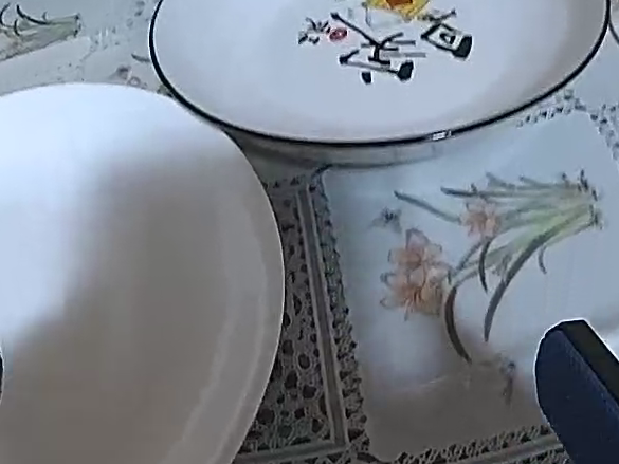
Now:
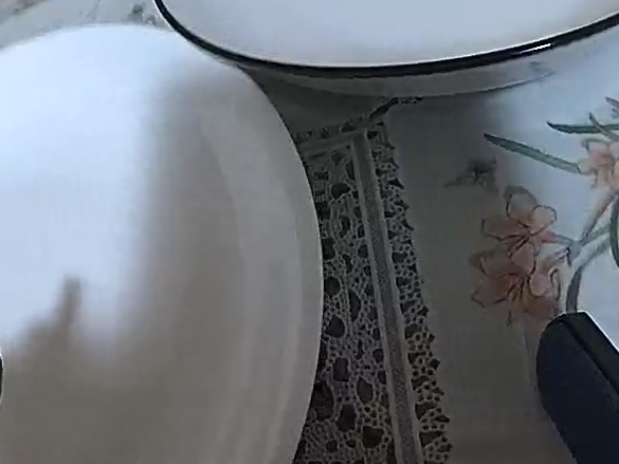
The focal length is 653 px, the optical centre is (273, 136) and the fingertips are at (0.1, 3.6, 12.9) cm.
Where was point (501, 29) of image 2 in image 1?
[413, 118]
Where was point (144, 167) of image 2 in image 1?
[137, 202]
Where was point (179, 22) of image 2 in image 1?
[177, 91]
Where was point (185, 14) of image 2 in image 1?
[181, 84]
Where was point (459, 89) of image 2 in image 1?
[378, 160]
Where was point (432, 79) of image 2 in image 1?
[359, 152]
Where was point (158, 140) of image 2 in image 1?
[152, 181]
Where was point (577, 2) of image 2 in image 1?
[471, 101]
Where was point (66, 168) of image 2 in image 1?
[67, 199]
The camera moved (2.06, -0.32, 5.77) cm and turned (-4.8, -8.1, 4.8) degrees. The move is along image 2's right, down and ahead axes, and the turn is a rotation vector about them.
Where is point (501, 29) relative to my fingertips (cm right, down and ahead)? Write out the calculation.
Match in image 1: (413, 118)
Lens distortion: too large to triangulate
Depth ~ 15.9 cm
Right of the camera ~ 5.8 cm
Down from the camera ~ -2.8 cm
From the fingertips = (right, down, depth) - fingertips = (5.8, -2.8, 15.9) - (0.1, 3.6, 12.9) = (5.7, -6.4, 3.0) cm
Between the fingers? no
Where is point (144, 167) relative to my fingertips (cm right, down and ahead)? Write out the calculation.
Match in image 1: (137, 202)
Lens distortion: small
Corrected for the turn = (137, 202) rotated by (4.8, 8.1, -4.8) degrees = (235, 153)
Parallax in x = 235 - 144 = 91 px
Pixels from centre = 235 - 273 = -38 px
Depth = (focal length * move right - pixels from centre * move ahead) / parallax = (653 * 2.06 - (-38) * 5.77) / 91 = (1345.18 - (-219.26)) / 91 = 1564.44 / 91 = 17.2 cm
Right of the camera = (x - centre x) * depth / focal length = (144 - 273) * 17.2 / 653 = -3.4 cm
Down from the camera = (y - centre y) * depth / focal length = (167 - 136) * 17.2 / 653 = 0.8 cm
From the fingertips = (right, down, depth) - fingertips = (-3.4, 0.8, 17.2) - (0.1, 3.6, 12.9) = (-3.5, -2.8, 4.3) cm
Between the fingers? no
